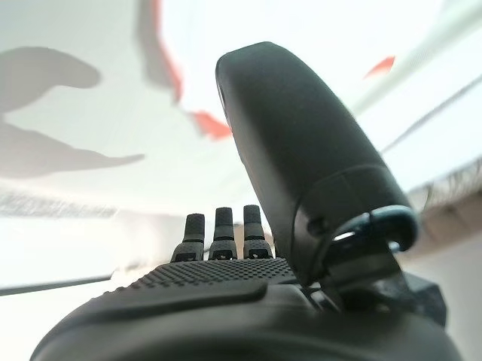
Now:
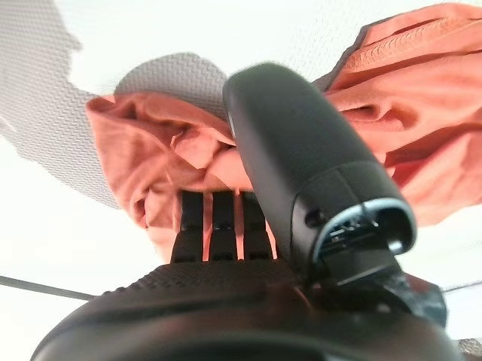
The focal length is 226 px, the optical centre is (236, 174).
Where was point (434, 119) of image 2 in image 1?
out of view
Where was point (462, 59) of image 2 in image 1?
out of view
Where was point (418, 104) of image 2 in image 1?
out of view
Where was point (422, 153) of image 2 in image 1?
out of view
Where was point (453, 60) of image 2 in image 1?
out of view
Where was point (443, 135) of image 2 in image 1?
out of view
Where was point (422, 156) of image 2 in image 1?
out of view
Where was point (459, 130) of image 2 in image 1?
out of view
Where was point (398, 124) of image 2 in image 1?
out of view
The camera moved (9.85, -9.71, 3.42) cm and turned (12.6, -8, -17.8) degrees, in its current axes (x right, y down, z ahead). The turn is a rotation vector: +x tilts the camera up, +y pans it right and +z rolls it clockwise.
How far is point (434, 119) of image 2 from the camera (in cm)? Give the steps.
In image 1: out of view, so can't triangulate
Depth by eye ~ 9.5 cm
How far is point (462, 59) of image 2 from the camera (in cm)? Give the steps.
In image 1: out of view, so can't triangulate
Depth by eye ~ 8.6 cm
